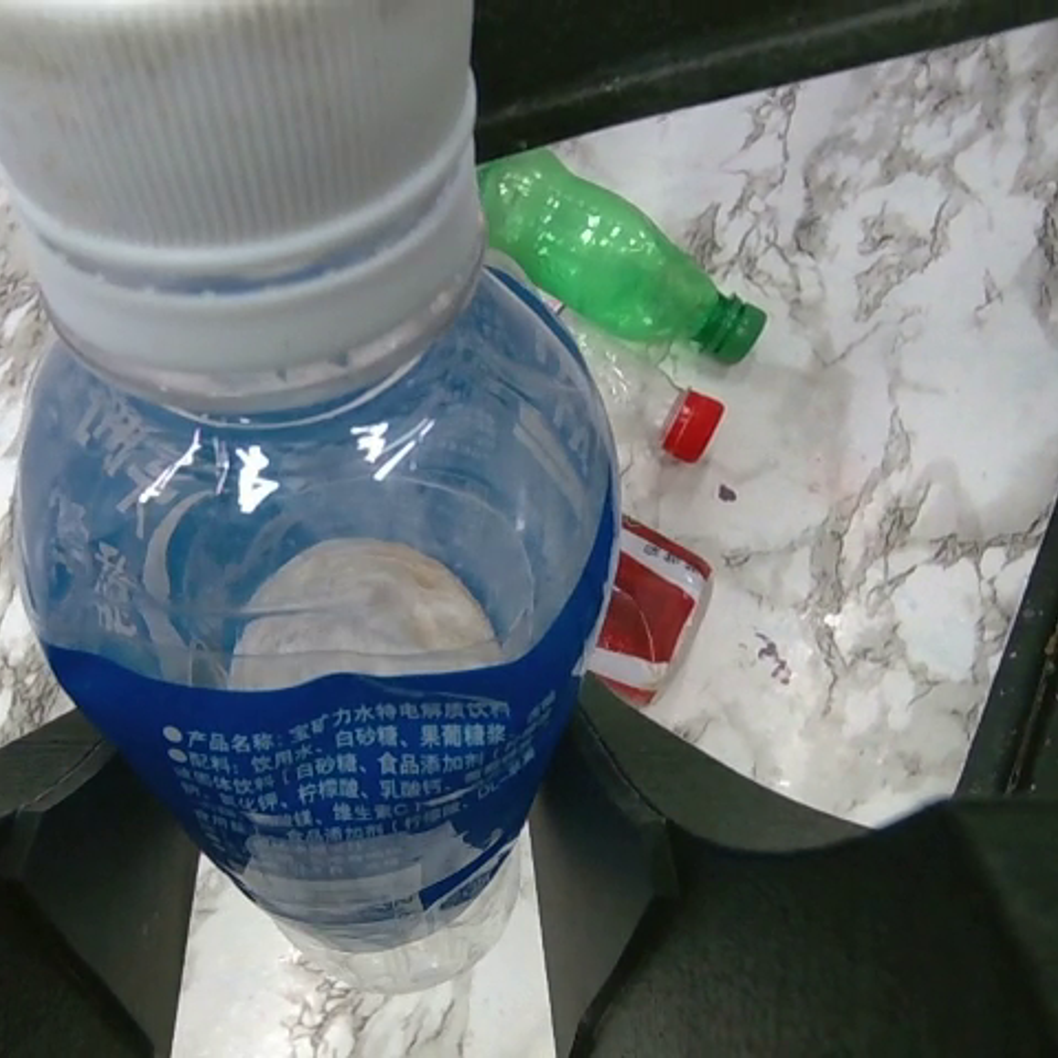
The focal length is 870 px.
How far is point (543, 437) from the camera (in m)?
0.080
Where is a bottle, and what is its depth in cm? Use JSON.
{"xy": [316, 494], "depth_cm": 7.3}
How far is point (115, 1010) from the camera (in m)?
0.092
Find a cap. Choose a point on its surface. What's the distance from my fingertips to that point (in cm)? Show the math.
Where the fingertips would meet: at (369, 649), depth ~ 14.9 cm
Cap: at (212, 159), depth ~ 5.5 cm
Ahead = object depth - fingertip depth = 5.5 - 14.9 = -9.4 cm
Right of the fingertips ~ -0.6 cm
Down from the fingertips ~ -4.3 cm
Distance = sqrt(ahead**2 + right**2 + down**2) = sqrt((-9.4)**2 + (-0.6)**2 + (-4.3)**2) = 10.4 cm
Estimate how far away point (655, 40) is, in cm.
7.4
